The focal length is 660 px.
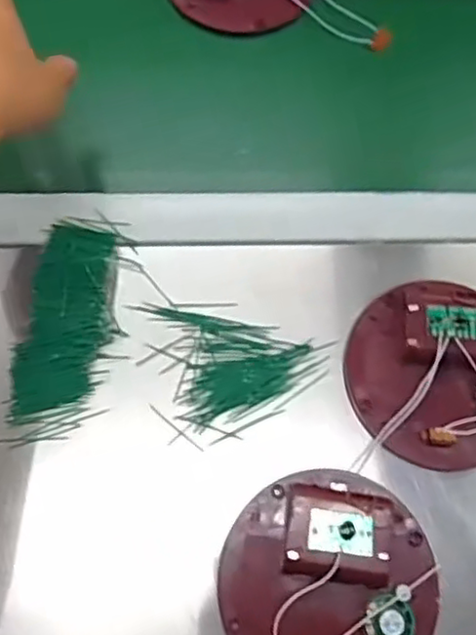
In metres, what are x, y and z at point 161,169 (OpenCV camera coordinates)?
(-0.071, -0.138, 0.612)

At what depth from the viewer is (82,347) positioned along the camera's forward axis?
42.6 cm

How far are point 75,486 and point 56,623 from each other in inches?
4.06

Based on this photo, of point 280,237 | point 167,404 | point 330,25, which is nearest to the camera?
point 167,404

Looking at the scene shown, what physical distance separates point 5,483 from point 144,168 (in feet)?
0.964

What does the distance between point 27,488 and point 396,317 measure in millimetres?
326

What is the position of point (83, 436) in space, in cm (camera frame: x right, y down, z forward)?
(-12.8, 9.8, 56.0)

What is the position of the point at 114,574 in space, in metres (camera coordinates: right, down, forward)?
(-0.100, 0.207, 0.552)

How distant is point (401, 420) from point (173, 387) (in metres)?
0.144

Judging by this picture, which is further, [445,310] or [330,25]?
[330,25]

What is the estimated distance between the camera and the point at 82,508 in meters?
0.555

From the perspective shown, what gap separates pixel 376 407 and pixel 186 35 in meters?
0.378

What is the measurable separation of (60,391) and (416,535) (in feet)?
0.759

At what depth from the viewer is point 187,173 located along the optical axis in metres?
0.622

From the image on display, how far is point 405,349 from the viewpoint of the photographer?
41.7 centimetres

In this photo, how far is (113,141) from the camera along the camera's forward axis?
0.592 metres

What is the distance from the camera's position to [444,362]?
412 mm

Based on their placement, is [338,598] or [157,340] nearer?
[338,598]

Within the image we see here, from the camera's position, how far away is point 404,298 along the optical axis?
1.406ft

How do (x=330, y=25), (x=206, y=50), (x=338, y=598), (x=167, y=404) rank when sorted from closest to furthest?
(x=338, y=598), (x=167, y=404), (x=330, y=25), (x=206, y=50)

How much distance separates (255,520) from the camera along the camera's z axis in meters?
0.392

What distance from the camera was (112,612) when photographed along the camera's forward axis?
0.546m
